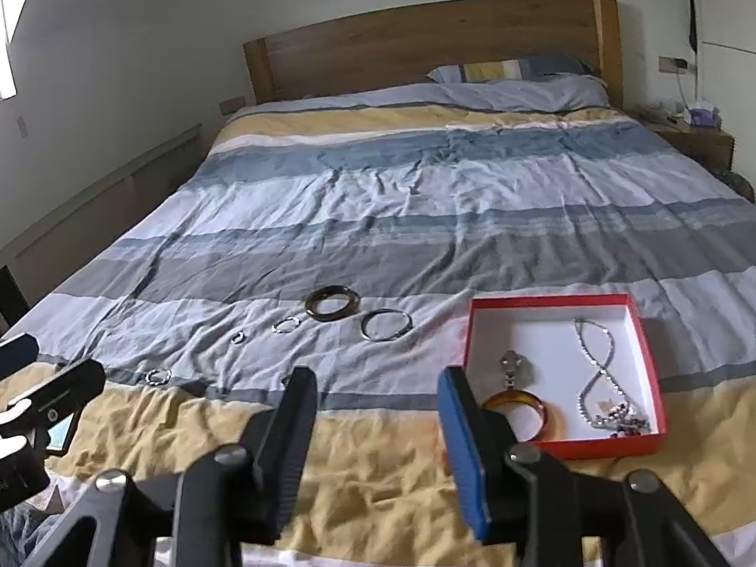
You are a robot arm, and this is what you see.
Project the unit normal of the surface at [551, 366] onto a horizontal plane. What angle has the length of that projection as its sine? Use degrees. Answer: 3
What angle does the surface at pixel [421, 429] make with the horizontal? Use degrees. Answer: 0
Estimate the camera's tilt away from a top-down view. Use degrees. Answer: 56
